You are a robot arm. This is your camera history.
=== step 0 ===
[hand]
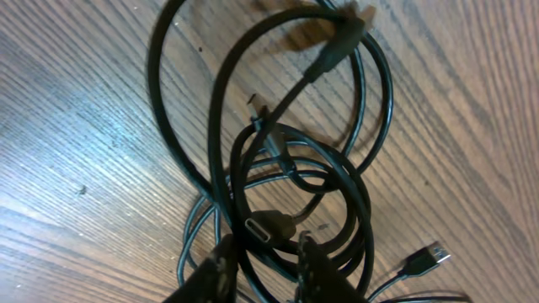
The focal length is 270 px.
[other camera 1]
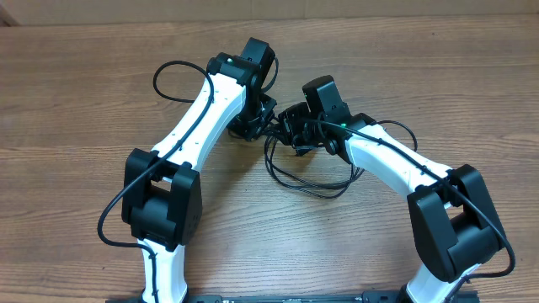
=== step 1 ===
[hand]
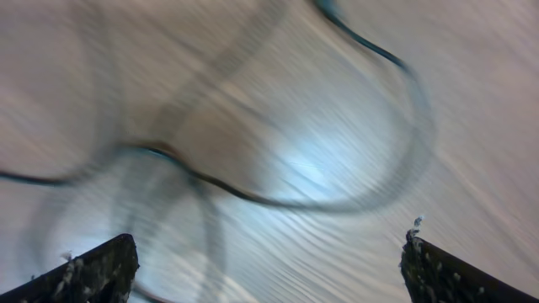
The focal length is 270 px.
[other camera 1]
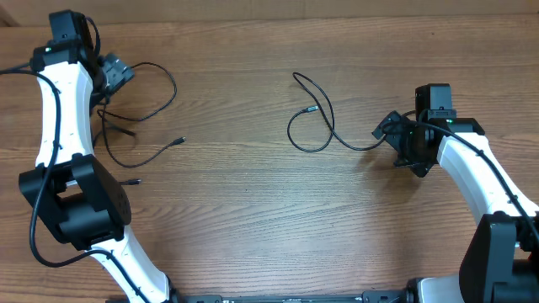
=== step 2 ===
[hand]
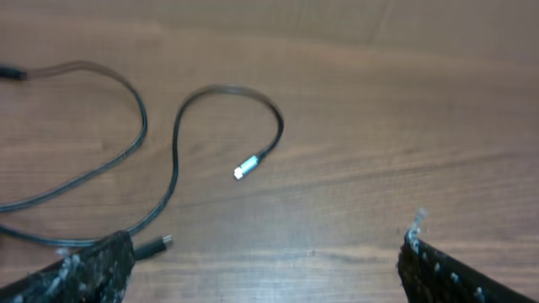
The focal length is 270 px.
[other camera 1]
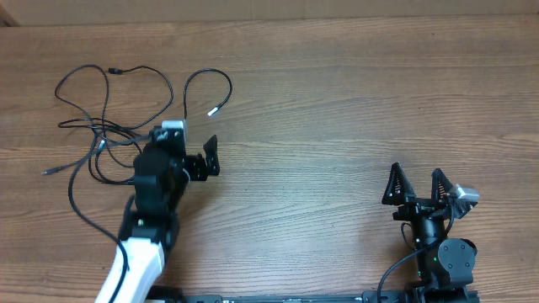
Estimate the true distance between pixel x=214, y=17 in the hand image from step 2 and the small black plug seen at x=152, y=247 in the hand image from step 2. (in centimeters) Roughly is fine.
Roughly 37 cm.
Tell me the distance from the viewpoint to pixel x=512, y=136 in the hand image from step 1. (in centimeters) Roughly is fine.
Around 27 cm.
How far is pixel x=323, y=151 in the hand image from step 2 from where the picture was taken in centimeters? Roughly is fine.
Its depth is about 32 cm.
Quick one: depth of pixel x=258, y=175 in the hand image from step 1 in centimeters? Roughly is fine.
I'd say 23 cm.
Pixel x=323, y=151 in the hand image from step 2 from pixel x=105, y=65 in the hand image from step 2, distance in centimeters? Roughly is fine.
approx 30 cm
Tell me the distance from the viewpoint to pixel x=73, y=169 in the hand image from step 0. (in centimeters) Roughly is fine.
It's roughly 17 cm from the lens.
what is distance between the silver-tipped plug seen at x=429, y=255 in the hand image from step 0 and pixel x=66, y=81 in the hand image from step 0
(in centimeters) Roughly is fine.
Approximately 31 cm.
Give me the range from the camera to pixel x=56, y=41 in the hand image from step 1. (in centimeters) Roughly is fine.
That's 20 cm.
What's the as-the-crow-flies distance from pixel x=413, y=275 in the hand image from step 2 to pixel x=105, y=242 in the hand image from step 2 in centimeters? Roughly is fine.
It comes to 10 cm.
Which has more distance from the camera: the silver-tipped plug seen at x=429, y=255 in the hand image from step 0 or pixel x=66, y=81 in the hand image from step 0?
That would be the silver-tipped plug seen at x=429, y=255 in the hand image from step 0.
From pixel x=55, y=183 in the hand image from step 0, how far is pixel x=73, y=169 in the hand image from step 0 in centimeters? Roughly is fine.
About 2 cm apart.
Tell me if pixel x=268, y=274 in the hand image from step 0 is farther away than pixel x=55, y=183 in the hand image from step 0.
Yes.
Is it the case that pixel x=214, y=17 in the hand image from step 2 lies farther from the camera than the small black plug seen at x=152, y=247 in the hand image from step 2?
Yes.
